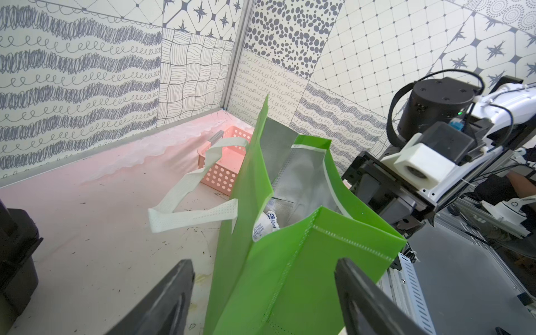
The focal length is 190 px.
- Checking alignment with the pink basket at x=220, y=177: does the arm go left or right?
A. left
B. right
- A. left
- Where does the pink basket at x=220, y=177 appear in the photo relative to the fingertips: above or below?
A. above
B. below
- A. above
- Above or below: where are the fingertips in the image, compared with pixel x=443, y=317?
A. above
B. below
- A. above
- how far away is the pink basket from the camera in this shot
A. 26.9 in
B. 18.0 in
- B. 18.0 in
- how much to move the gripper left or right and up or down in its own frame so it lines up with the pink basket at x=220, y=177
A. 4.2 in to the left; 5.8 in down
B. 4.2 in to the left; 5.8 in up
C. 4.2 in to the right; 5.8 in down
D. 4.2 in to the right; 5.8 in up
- A. 4.2 in to the left; 5.8 in down
